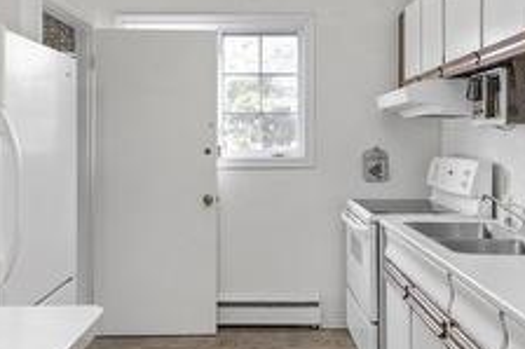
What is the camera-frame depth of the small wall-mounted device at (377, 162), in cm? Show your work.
Edge pixels: (375, 146), (375, 183)
Actual size across the view: about 25.4 cm
Size in the image = 183 - 146 = 37 px
Focal length: about 720 px
Distance from the camera = focal length * actual size / size in the image = 720 * 25.4 / 37 = 494.3 cm
